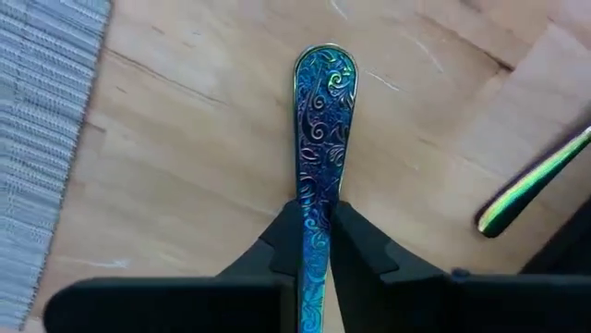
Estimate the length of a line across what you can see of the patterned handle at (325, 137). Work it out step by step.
Real span: about 8.4 cm
Opposite edges: (325, 44), (325, 277)
Apparent span = 277 - 44 = 233 px
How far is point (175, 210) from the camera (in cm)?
10.5
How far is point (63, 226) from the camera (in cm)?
10.4
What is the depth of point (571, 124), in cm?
10.4
